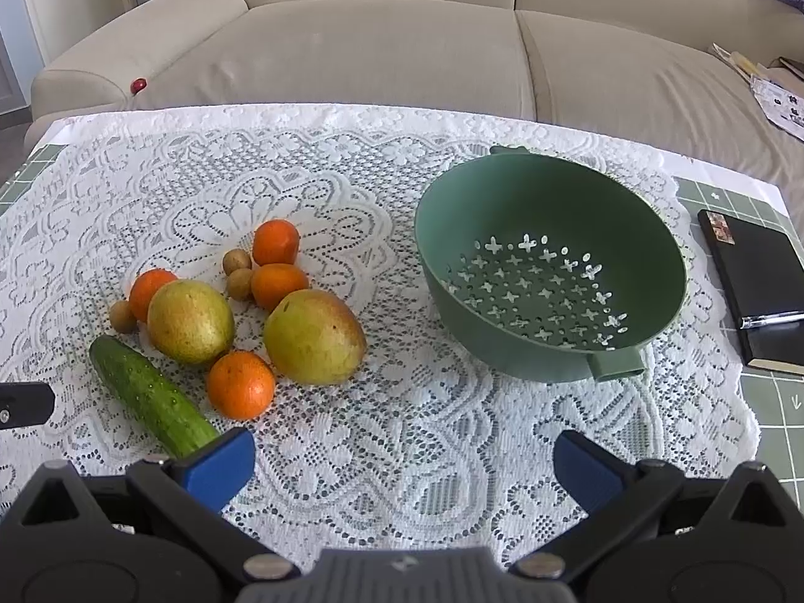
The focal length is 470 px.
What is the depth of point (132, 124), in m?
0.59
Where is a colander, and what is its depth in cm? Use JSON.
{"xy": [549, 271], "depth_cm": 38.9}
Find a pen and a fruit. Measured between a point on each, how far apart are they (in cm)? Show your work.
Pen: pixel (783, 318), depth ≈ 33.7 cm
Fruit: pixel (314, 336), depth ≈ 28.6 cm
Difference across the image ≈ 42.2 cm
Depth difference = 33.7 − 28.6 = 5.1 cm
Total distance = √(difference across the image² + depth difference²) = √(42.2² + 5.1²) = 42.5 cm
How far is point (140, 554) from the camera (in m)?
0.05
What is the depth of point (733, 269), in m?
0.38
